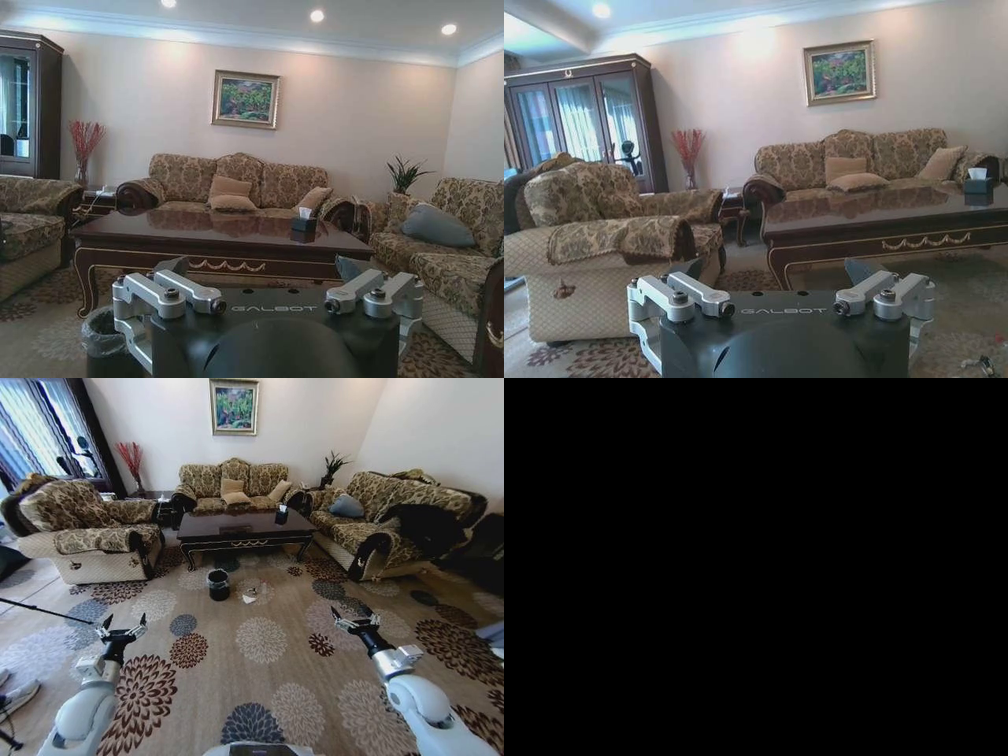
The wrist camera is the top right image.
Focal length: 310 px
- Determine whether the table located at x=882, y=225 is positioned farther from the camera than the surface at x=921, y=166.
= No
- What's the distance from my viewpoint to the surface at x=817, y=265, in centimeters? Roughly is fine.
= 244
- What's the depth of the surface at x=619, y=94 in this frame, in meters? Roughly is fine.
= 3.39
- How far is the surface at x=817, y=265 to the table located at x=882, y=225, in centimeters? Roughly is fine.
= 93
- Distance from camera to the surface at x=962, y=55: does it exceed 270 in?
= No
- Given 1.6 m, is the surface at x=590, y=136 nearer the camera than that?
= No
